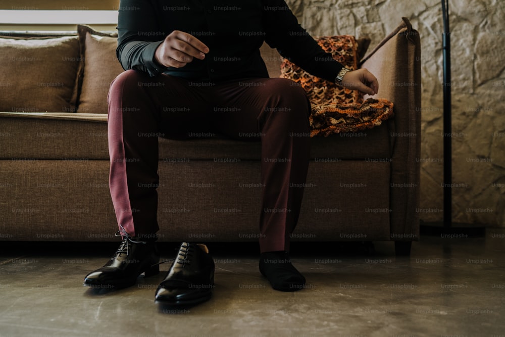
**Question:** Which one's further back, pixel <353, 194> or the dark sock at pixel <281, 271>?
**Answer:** pixel <353, 194>

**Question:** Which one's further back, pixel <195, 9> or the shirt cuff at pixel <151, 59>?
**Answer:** pixel <195, 9>

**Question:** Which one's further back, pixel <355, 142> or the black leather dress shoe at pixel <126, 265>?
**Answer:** pixel <355, 142>

